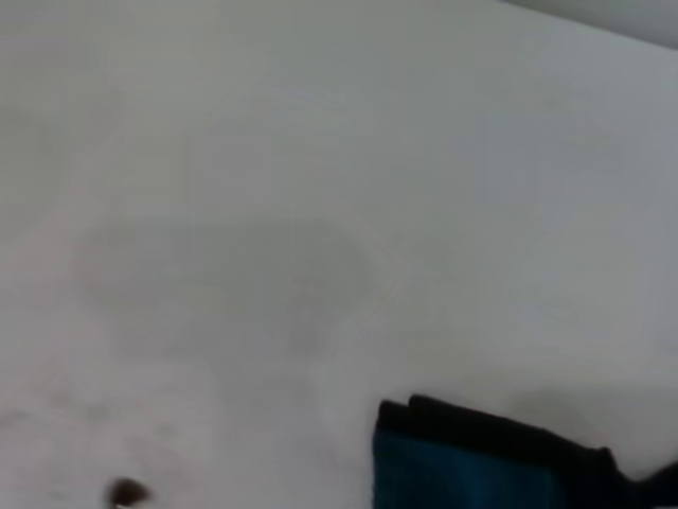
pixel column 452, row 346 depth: 10.6 inches.
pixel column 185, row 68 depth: 13.0 inches.
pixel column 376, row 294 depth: 11.0 inches.
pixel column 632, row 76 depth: 13.7 inches.
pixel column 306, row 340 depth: 10.5 inches.
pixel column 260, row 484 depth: 9.4 inches.
